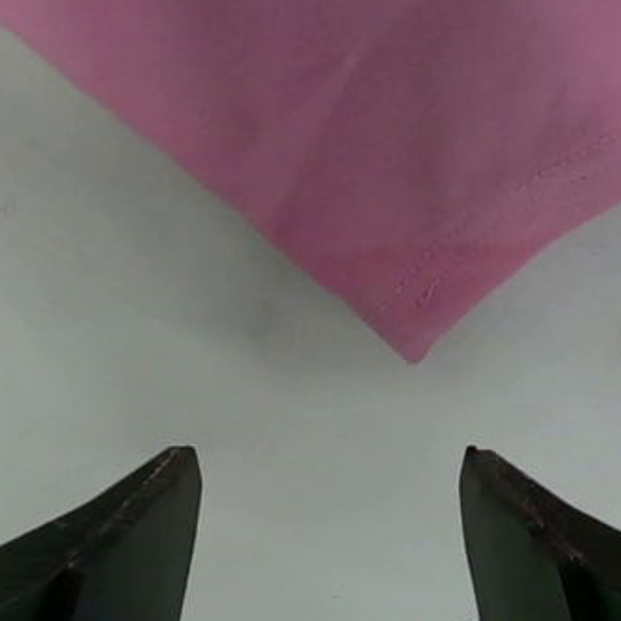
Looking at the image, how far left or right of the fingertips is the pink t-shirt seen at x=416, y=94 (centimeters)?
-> right by 1.6 centimeters
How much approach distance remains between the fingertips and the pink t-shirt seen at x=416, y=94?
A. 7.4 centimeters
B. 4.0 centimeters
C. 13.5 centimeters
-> B
